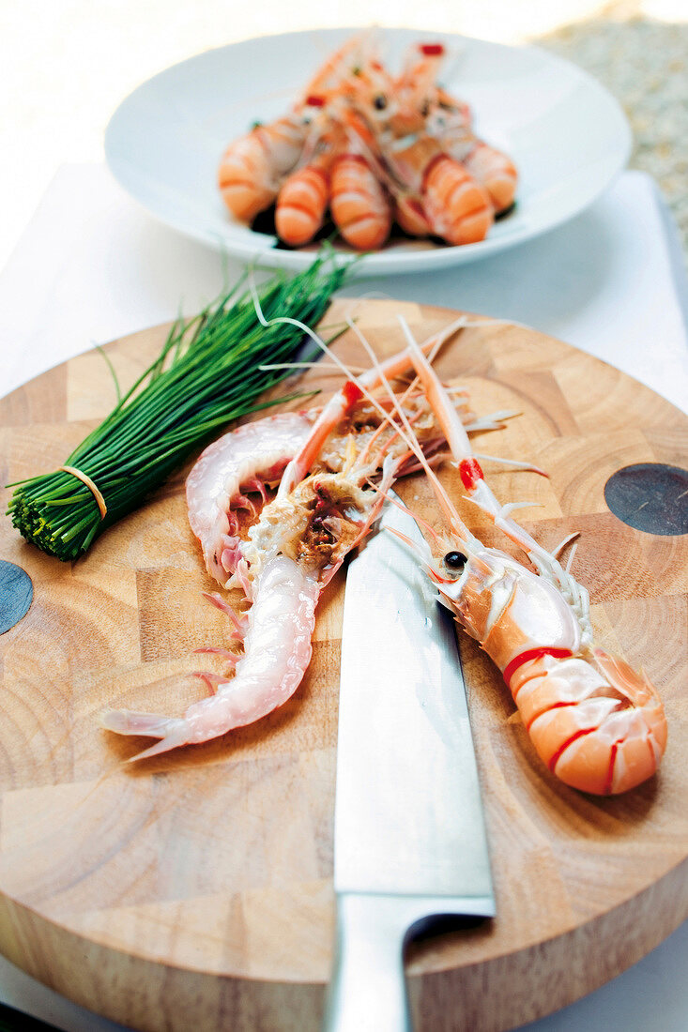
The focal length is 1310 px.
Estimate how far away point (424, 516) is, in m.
0.51
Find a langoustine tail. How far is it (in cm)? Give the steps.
Location: (252, 671)
Endpoints: (132, 757), (318, 592)
Size in the image = √((318 − 132)² + (757 − 592)²) = 249 px
Actual size ≈ 8.3 cm
Depth = focal length × actual size ÷ size in the image = 1310 × 8.3 ÷ 249 = 43.7 cm
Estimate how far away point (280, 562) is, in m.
0.47
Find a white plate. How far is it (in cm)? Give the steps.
Location: (279, 66)
Endpoints: (105, 136), (630, 136)
Size in the image = 630 − 105 = 525 px
Actual size ≈ 29.2 cm
Depth = focal length × actual size ÷ size in the image = 1310 × 29.2 ÷ 525 = 72.9 cm
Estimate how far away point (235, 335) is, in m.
0.56
